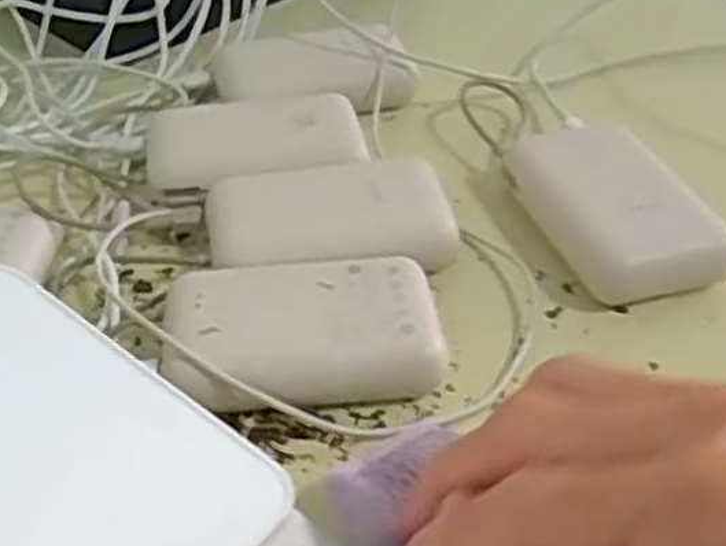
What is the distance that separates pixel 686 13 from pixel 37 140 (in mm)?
360

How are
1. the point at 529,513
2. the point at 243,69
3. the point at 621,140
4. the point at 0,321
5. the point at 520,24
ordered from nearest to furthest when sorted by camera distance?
the point at 529,513
the point at 0,321
the point at 621,140
the point at 243,69
the point at 520,24

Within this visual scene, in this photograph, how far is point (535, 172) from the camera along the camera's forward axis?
1.450 ft

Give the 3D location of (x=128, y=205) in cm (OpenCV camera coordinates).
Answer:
(-10.9, -3.2, 44.5)

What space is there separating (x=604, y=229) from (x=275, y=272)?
0.136 m

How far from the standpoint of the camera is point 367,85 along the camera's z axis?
51.6 cm

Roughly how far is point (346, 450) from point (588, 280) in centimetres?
13.1

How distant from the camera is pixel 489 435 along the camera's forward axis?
24.7 centimetres

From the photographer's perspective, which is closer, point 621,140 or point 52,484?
point 52,484

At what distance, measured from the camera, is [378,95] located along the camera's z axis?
513mm

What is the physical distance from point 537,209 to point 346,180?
0.279ft

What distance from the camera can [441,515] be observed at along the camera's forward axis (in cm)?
24.7

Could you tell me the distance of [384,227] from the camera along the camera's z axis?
0.406 m

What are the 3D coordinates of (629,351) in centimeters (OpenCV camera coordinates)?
(10.3, 3.1, 38.9)

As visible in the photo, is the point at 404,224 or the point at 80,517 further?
the point at 404,224

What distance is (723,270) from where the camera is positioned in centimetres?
40.2

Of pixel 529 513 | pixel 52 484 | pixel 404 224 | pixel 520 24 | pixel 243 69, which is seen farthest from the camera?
pixel 520 24

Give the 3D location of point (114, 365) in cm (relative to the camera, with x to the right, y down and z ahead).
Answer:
(-7.2, 2.7, 27.8)

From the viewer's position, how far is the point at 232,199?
42.2cm

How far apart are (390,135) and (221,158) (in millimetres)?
102

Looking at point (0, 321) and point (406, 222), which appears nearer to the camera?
point (0, 321)

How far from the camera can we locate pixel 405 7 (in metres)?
0.720

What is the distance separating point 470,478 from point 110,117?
346 mm
